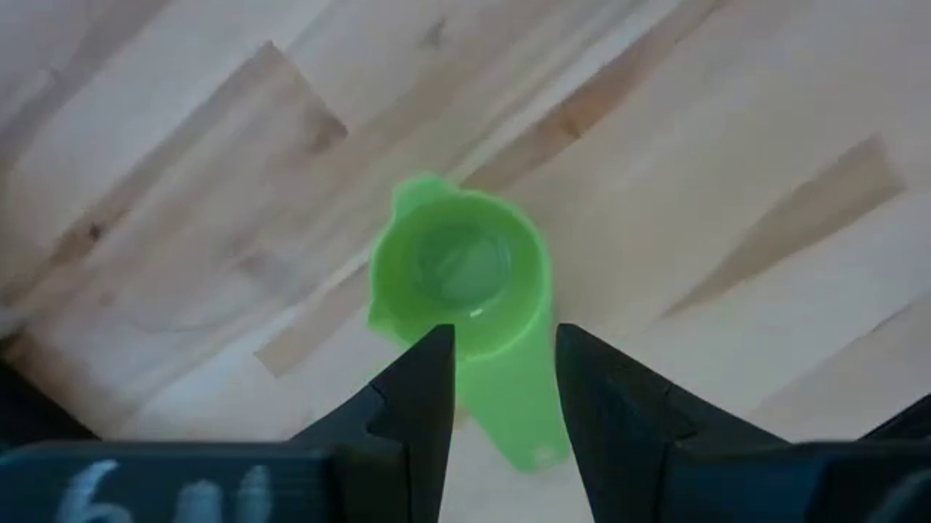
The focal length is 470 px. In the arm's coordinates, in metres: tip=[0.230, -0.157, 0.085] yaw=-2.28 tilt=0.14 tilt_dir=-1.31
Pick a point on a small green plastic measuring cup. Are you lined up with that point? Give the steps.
Small green plastic measuring cup: at (460, 259)
Going straight down, the gripper lands at: (477, 264)
Error right in the image ≈ -0.007 m
Error up in the image ≈ 0.002 m
Image right, in the arm's axes = (cos(yaw), sin(yaw)) = (cos(-2.28), sin(-2.28)) = (-0.651, -0.759)
Image up, in the arm's axes = (-sin(yaw), cos(yaw)) = (0.759, -0.651)
Move = error right × image right + error up × image up = -0.007 × (-0.651, -0.759) + 0.002 × (0.759, -0.651) = (0.006, 0.004) m
Target = tip + move = (0.230, -0.157) + (0.006, 0.004) = (0.236, -0.153) m
Distance to move = √(0.006² + 0.004²) = 0.007 m
Lined up (within 0.02 m)? 0.007 < 0.02, so yes
